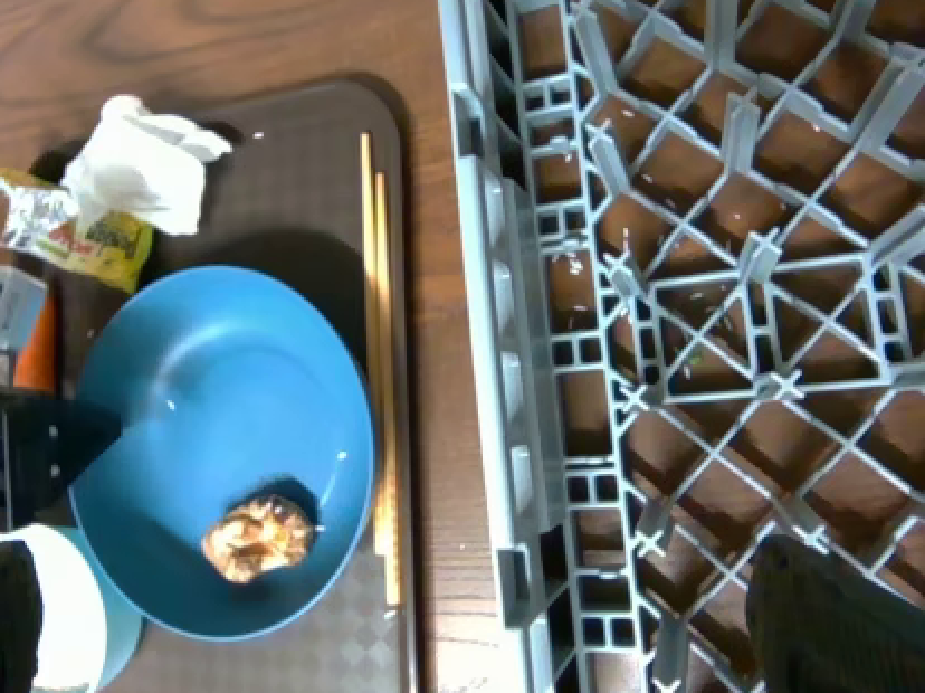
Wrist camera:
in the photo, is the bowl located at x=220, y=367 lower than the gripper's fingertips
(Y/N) N
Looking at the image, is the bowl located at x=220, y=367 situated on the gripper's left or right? left
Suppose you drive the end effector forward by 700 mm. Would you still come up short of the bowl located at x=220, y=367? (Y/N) N
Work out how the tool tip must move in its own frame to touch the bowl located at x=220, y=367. left by 113 mm / down by 134 mm / forward by 327 mm
